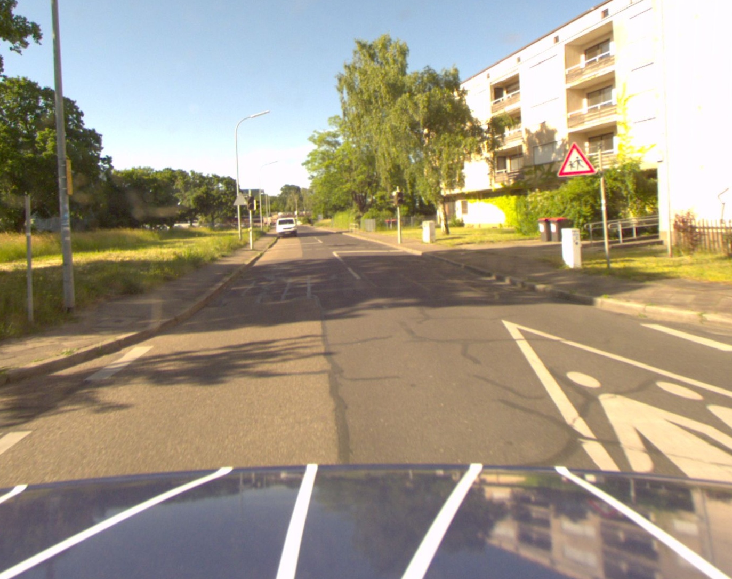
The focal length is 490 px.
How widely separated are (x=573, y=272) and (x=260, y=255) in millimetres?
14313

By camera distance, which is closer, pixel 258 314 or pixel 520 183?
pixel 258 314

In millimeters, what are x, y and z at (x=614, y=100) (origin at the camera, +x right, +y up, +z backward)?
(14456, 11180, -29037)

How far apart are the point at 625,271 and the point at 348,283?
658 centimetres

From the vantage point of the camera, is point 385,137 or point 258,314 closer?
point 258,314

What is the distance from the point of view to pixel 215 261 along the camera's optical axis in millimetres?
19119

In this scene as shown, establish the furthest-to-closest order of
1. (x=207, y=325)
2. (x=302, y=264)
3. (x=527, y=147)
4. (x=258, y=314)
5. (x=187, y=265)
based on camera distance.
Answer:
1. (x=527, y=147)
2. (x=302, y=264)
3. (x=187, y=265)
4. (x=258, y=314)
5. (x=207, y=325)

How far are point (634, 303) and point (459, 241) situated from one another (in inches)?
627

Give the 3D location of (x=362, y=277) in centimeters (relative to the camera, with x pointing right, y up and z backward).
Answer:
(-16, 37, -1360)

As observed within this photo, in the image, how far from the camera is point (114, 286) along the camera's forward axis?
10.7 meters

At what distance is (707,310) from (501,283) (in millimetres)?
4754

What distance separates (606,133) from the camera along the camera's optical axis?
3004 centimetres

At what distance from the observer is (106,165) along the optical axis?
47.5 meters

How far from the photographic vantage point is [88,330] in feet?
24.9

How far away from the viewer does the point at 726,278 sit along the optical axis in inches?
418

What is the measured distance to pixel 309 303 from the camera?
32.5ft

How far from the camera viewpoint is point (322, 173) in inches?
2332

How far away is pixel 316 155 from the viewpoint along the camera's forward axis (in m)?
56.5

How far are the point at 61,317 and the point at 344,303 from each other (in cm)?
498

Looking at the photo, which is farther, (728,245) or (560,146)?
(560,146)

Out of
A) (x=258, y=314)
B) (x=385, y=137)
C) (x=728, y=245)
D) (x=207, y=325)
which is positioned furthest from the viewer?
(x=385, y=137)

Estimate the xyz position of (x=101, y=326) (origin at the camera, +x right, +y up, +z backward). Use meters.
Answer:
(-4.49, -0.62, -7.90)

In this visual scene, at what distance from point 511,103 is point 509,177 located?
5484 mm
